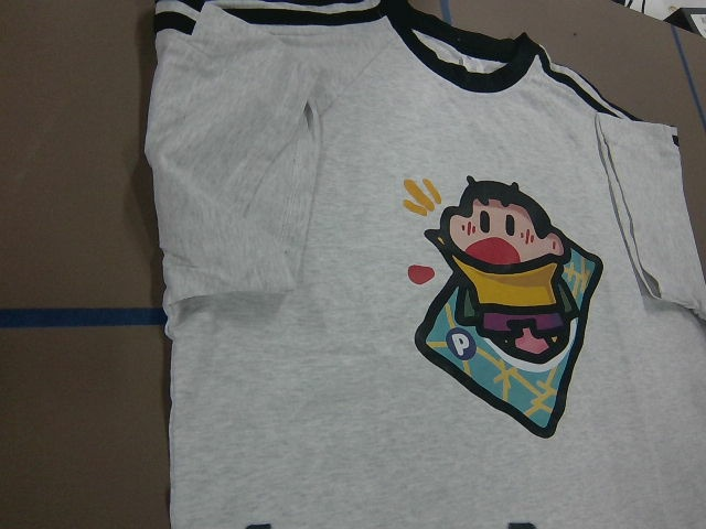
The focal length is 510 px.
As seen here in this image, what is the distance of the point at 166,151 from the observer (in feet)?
1.030

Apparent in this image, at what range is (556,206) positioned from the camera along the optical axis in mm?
475

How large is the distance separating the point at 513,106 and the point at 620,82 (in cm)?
19.8

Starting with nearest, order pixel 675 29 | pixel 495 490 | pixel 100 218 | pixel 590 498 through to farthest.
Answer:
pixel 100 218 < pixel 495 490 < pixel 590 498 < pixel 675 29

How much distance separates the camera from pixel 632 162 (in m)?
0.547

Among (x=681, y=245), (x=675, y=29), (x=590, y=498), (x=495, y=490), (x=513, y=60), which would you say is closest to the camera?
(x=495, y=490)

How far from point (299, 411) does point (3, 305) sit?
0.169 m

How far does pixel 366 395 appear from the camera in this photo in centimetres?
33.4

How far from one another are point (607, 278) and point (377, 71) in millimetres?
279

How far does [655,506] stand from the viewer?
0.411m

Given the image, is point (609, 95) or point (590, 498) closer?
point (590, 498)

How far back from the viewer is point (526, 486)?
14.42 inches

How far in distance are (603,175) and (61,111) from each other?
0.481 metres

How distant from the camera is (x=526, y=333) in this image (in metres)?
0.410

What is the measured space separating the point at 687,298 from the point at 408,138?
33.7 cm

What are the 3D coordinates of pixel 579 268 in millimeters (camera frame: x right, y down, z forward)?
(203, 1, 462)

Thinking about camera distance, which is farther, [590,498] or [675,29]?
[675,29]

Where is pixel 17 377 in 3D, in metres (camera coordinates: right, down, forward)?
(-0.169, 0.055, 0.256)

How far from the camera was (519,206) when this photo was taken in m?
0.453

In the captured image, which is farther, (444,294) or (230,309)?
(444,294)

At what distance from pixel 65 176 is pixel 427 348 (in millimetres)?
254

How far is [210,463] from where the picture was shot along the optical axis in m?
0.281

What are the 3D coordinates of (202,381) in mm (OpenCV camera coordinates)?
(-86, 65, 293)
